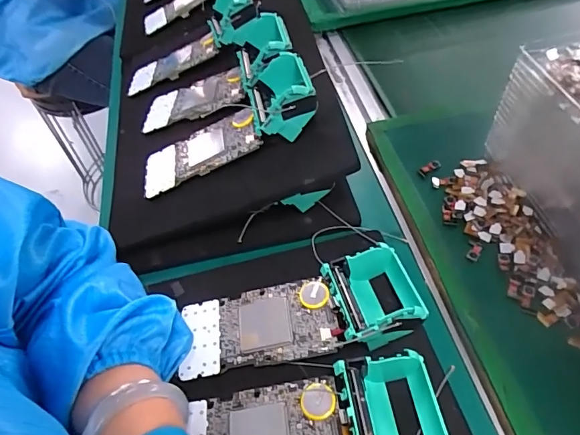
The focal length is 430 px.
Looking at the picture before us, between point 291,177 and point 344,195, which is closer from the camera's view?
point 291,177

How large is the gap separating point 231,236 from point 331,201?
0.103 m

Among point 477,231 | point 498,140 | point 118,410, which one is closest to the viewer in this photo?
point 118,410

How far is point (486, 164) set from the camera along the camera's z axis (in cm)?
41.8

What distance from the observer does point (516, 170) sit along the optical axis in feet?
1.301

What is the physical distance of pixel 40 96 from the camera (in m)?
1.096

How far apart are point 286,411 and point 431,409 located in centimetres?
9.9

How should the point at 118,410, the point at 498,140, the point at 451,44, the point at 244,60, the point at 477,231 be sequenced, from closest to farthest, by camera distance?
the point at 118,410
the point at 477,231
the point at 498,140
the point at 244,60
the point at 451,44

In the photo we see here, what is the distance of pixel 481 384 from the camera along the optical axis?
1.004ft

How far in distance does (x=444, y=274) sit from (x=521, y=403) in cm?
11.2

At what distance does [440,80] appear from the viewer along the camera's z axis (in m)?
0.637

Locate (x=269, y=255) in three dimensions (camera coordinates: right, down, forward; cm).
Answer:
(-2.0, 3.6, 40.0)

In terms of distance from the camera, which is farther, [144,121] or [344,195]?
[144,121]

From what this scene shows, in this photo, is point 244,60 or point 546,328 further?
point 244,60

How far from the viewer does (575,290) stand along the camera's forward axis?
1.081 feet

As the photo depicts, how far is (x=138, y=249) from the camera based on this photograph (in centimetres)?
40.4

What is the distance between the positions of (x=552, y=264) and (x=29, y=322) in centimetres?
40.1

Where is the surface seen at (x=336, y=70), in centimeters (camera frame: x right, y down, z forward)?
(6.3, -19.8, 58.1)

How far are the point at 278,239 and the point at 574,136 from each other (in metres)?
0.256

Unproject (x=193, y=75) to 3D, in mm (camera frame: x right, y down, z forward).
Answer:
(-116, -171, 517)

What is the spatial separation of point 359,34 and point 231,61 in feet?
0.850

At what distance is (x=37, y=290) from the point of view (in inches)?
11.79

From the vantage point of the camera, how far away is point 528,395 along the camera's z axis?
0.295 meters
